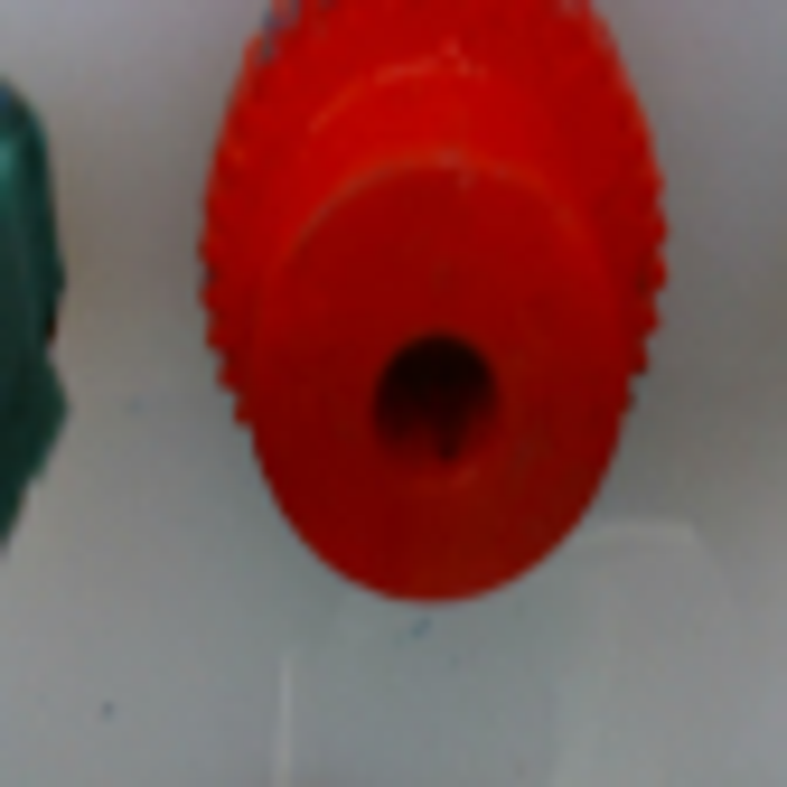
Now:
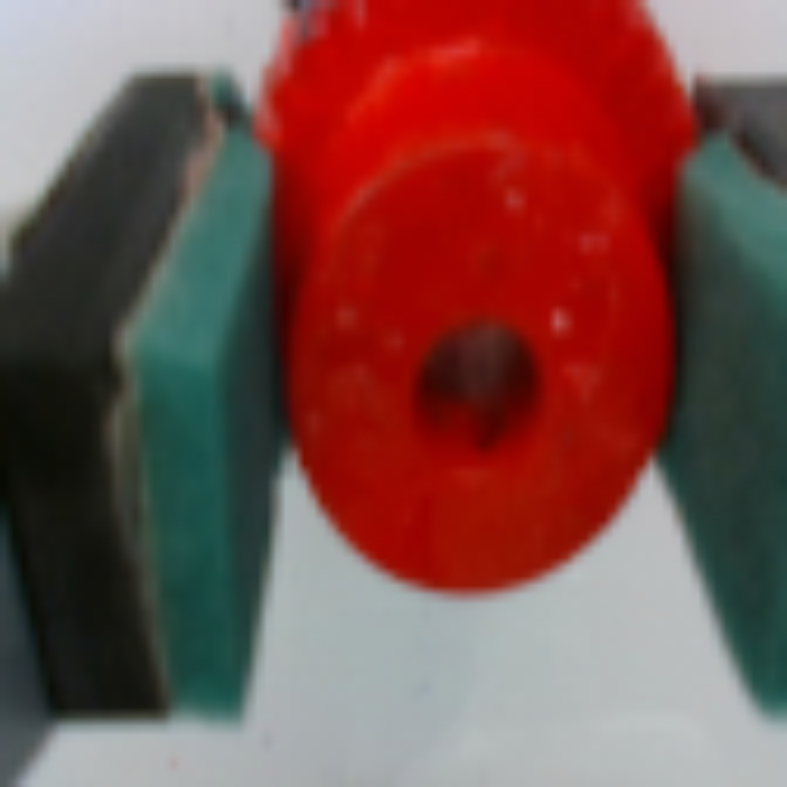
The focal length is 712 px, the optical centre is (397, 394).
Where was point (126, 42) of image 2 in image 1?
out of view
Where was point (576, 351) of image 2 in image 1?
moved
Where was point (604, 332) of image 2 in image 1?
moved
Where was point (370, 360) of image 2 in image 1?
moved
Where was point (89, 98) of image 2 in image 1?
out of view
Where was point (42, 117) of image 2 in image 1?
out of view
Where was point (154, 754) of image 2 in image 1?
out of view
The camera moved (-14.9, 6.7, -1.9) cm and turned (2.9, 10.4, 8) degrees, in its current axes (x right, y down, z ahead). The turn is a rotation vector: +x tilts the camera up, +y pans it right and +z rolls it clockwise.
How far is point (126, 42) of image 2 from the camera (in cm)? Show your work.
In image 1: out of view, so can't triangulate
Estimated depth ≈ 22.2 cm
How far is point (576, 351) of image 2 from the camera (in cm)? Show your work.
In image 1: it moved, so can't triangulate
Estimated depth ≈ 9.0 cm
